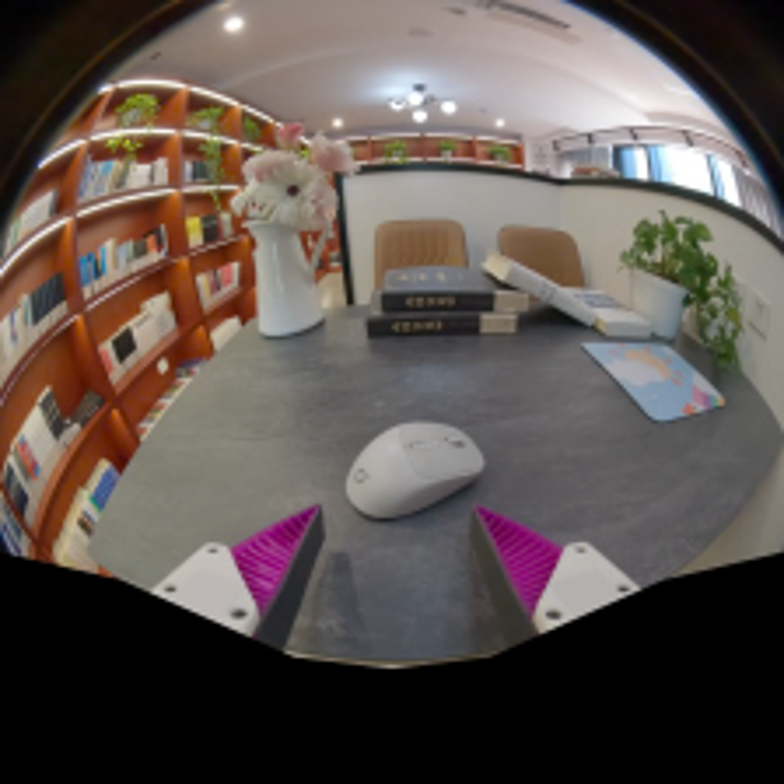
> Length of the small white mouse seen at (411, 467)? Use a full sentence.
The true length of the small white mouse seen at (411, 467), not its pixel size, is 3.9 inches.
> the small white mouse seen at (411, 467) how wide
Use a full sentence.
To fit around the small white mouse seen at (411, 467), the fingers should spread 2.4 inches.
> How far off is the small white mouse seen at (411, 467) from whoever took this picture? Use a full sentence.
From the lens, the small white mouse seen at (411, 467) is about 8.0 inches away.
